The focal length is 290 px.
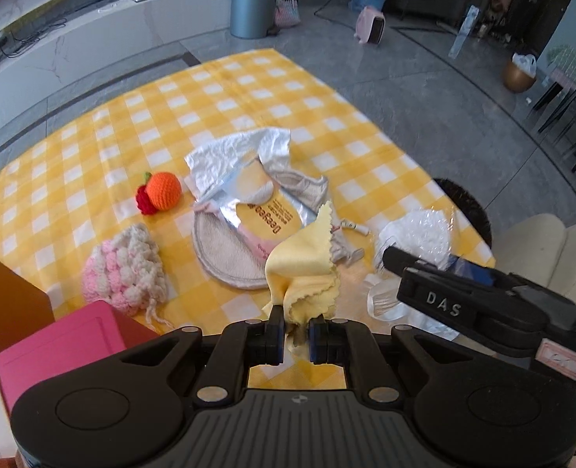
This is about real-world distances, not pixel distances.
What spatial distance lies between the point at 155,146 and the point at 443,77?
5.841ft

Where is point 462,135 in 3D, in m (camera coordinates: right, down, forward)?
(0.805, -0.465, 1.137)

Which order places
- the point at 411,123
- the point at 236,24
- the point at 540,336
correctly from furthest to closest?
the point at 236,24, the point at 411,123, the point at 540,336

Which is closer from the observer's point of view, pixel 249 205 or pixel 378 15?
pixel 249 205

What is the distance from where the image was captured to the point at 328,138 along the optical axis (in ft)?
1.285

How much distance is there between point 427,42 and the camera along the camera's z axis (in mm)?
1722

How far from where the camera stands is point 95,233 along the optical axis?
0.284 m

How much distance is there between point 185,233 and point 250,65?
35.3 centimetres

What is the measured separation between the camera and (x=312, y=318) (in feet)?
0.369

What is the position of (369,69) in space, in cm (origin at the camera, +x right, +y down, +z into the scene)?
(41.2, -85.0, 129.7)

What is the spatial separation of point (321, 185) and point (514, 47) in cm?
475.7

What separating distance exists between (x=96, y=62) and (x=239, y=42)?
770 mm

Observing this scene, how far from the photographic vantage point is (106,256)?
24.7 cm

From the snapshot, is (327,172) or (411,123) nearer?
(327,172)

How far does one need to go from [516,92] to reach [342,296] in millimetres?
2539

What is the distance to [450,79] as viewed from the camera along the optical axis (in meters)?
1.432

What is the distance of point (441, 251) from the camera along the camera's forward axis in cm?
20.6

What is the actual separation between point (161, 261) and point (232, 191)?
0.333 feet

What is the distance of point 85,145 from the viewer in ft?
1.133

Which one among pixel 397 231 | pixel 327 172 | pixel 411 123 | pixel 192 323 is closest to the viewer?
pixel 397 231

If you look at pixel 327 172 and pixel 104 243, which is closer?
pixel 104 243

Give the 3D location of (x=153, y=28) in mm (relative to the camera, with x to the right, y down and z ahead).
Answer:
(-711, -1067, 1124)

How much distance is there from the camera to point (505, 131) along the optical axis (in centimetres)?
126.3
